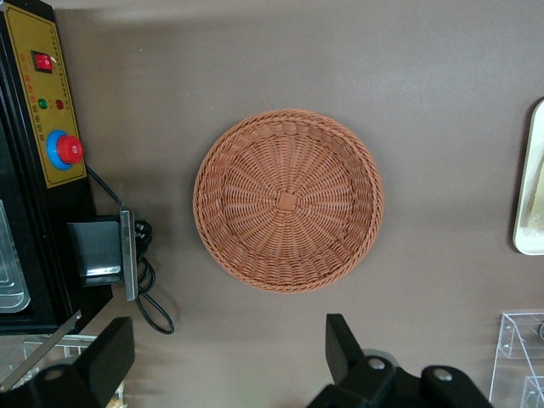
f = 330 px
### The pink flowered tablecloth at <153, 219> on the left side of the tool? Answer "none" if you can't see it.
none

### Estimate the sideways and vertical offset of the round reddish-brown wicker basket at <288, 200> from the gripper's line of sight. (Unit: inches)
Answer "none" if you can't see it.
right by 1.5 inches; up by 0.0 inches

